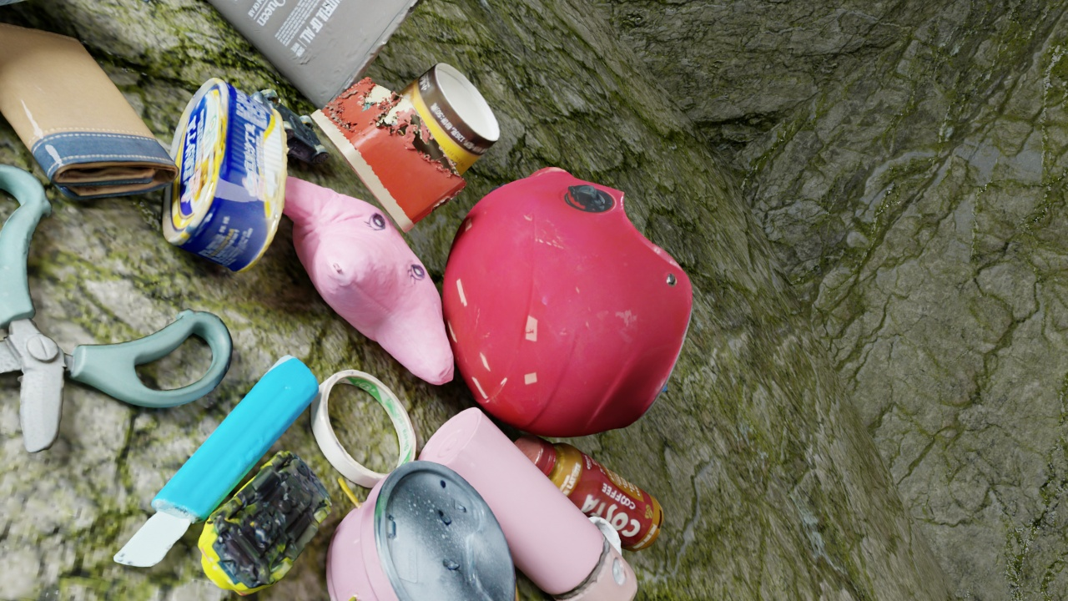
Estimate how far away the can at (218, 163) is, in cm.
51.9
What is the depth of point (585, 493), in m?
0.659
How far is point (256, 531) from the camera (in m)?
0.404
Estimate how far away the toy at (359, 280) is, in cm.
57.6
